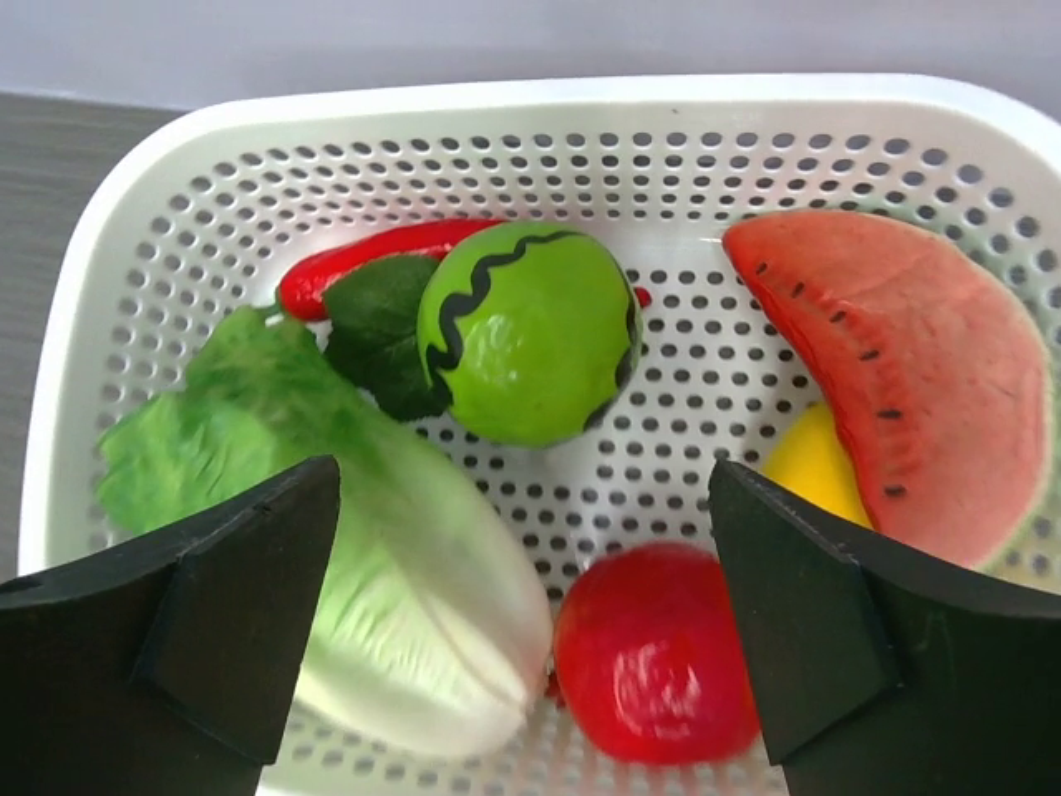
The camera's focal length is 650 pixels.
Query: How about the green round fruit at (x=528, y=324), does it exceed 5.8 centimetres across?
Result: yes
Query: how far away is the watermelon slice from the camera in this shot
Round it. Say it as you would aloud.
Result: twenty centimetres
